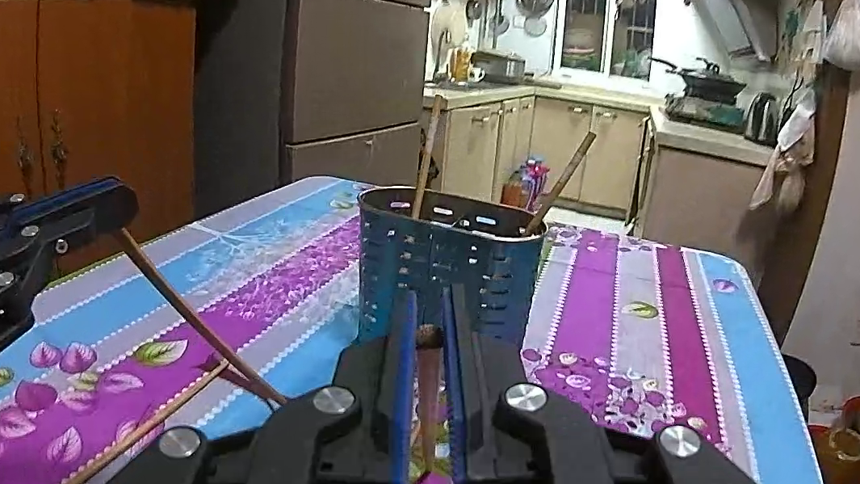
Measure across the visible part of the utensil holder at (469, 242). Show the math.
Actual size ≈ 14.2 cm
Opposite edges: (360, 262), (539, 268)
Size in pixels = √((539 - 360)² + (268 - 262)²) = 179 px
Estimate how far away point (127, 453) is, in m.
0.26
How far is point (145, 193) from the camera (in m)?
0.98
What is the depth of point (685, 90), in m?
2.14
